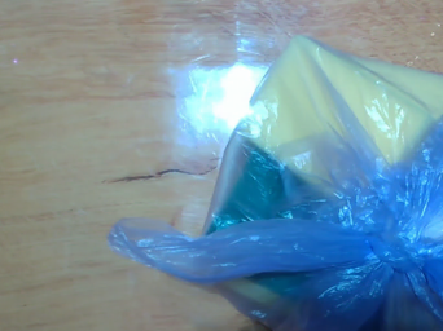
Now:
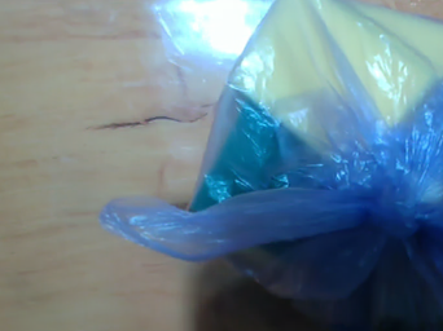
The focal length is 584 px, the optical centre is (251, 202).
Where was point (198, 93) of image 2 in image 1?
[208, 147]
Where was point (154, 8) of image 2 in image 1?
[169, 71]
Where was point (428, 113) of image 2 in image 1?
[425, 150]
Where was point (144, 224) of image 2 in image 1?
[151, 246]
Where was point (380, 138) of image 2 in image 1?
[380, 174]
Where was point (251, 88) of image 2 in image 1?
[257, 134]
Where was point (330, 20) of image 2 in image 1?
[330, 69]
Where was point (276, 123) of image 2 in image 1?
[281, 166]
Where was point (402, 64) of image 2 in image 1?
[398, 106]
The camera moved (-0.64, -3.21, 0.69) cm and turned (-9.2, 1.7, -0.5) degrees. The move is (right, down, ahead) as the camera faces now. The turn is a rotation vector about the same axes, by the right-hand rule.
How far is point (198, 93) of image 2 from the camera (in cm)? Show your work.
Same point in image 1: (208, 147)
Lens distortion: small
Corrected for the turn = (208, 147) rotated by (9.2, -1.7, 0.5) degrees = (190, 49)
Disparity in y = 49 - 93 = -44 px
Pixels from centre = 49 - 202 = -153 px
Depth = (focal length · move down - pixels from centre · move ahead) / disparity = (584 · (-3.21) - (-153) · 0.69) / (-44) = (-1874.64 - (-105.57)) / (-44) = -1769.07 / (-44) = 40.2 cm
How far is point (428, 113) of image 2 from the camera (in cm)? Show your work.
Same point in image 1: (425, 150)
Lens distortion: small
Corrected for the turn = (425, 150) rotated by (9.2, -1.7, 0.5) degrees = (412, 56)
Disparity in y = 56 - 113 = -57 px
Pixels from centre = 56 - 202 = -146 px
Depth = (focal length · move down - pixels from centre · move ahead) / disparity = (584 · (-3.21) - (-146) · 0.69) / (-57) = (-1874.64 - (-100.74)) / (-57) = -1773.9 / (-57) = 31.1 cm
